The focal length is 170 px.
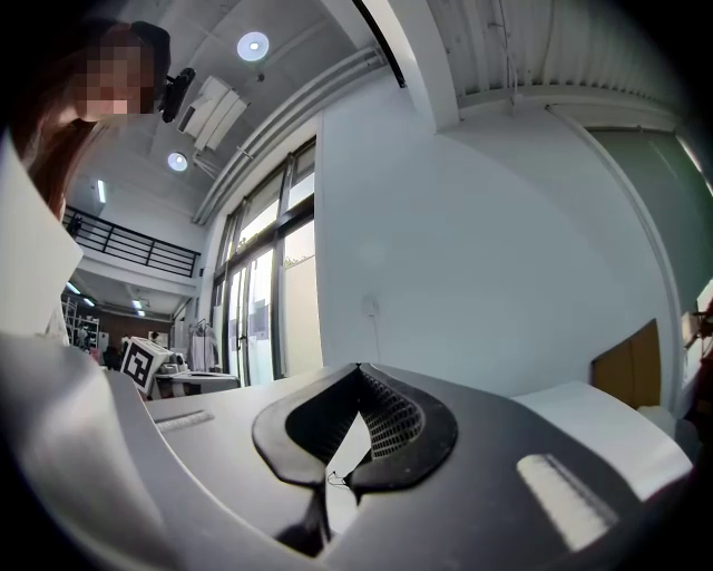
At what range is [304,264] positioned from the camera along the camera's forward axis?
6.232 ft

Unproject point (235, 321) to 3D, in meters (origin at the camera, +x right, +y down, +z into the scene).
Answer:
(-2.127, 0.726, 2.531)

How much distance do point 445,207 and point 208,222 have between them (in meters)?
7.342

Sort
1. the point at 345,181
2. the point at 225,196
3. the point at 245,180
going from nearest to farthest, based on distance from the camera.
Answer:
the point at 345,181 < the point at 245,180 < the point at 225,196

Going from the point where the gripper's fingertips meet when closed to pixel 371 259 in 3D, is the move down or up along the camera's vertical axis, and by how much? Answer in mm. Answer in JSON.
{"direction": "up", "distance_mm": 184}

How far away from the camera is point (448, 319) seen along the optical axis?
735mm

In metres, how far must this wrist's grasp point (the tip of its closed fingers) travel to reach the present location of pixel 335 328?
0.981

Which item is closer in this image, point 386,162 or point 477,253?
point 477,253

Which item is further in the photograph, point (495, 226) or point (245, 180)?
point (245, 180)

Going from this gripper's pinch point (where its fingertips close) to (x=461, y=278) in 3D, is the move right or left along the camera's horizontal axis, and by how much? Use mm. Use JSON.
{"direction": "right", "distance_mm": 522}

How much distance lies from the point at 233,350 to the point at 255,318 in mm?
1008

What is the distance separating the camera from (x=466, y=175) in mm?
815

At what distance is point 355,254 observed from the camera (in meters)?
1.094

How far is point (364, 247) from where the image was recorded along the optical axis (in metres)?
1.074

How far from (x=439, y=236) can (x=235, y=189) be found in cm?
542.3

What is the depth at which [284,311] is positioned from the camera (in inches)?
75.07

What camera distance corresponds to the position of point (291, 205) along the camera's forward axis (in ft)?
8.126

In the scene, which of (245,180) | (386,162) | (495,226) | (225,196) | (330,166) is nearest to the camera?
(495,226)

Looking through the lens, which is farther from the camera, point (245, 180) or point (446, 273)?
point (245, 180)

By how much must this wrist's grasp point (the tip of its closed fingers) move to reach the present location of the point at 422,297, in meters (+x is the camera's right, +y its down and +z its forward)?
(0.347, 0.033, 0.717)

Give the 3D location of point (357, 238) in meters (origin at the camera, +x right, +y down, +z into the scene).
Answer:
(0.003, -0.290, 1.122)

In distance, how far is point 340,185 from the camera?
134.8cm

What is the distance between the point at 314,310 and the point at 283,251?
3.571ft

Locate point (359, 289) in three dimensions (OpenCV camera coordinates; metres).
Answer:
(0.016, 0.055, 1.026)

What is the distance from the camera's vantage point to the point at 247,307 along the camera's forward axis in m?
2.373

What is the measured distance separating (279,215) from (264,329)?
5.552 ft

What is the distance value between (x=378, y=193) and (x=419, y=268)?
64.0 cm
